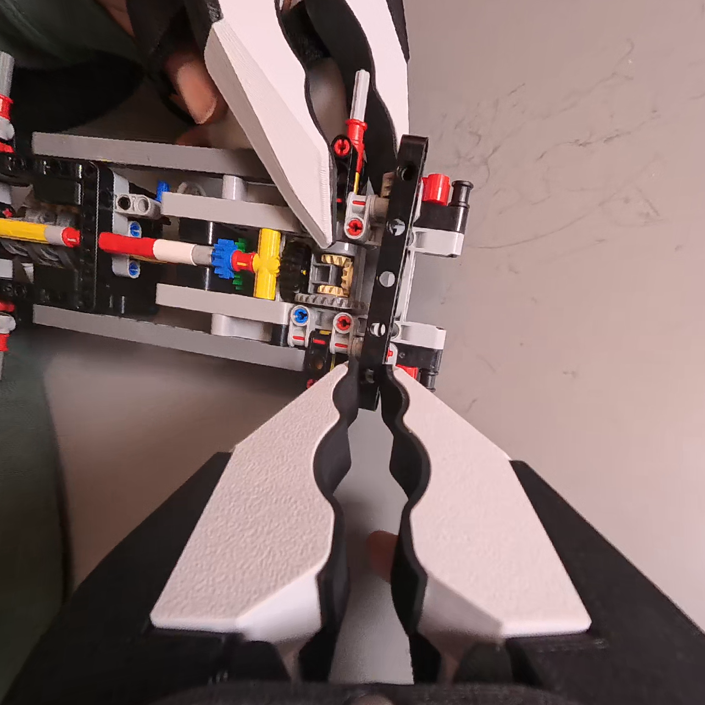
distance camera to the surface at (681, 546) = 12.7 cm
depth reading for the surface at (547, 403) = 15.5 cm
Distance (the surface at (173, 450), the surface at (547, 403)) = 16.3 cm
